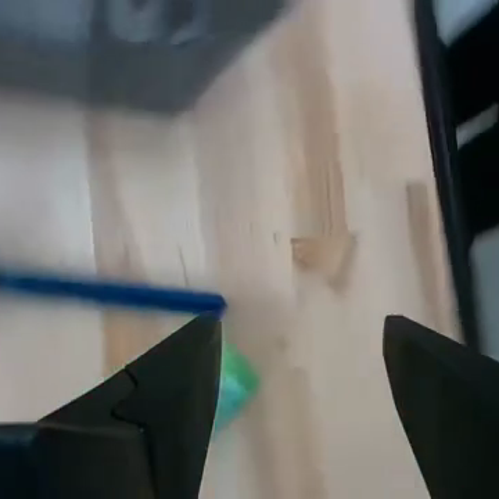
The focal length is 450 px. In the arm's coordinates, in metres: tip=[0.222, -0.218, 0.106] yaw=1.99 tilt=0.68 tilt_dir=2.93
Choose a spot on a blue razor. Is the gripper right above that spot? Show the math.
Blue razor: pixel (51, 287)
Where the gripper would land: (191, 335)
Error right in the image ≈ -0.056 m
Error up in the image ≈ 0.019 m
Image right, in the arm's axes = (cos(yaw), sin(yaw)) = (cos(1.99), sin(1.99)) = (-0.407, 0.913)
Image up, in the arm's axes = (-sin(yaw), cos(yaw)) = (-0.913, -0.407)
Move = error right × image right + error up × image up = -0.056 × (-0.407, 0.913) + 0.019 × (-0.913, -0.407) = (0.005, -0.059) m
New position = tip + move = (0.222, -0.218) + (0.005, -0.059) = (0.227, -0.277) m
Distance to move = √(0.005² + (-0.059)²) = 0.059 m
Lined up (within 0.02 m)? 0.059 ≥ 0.02, so no
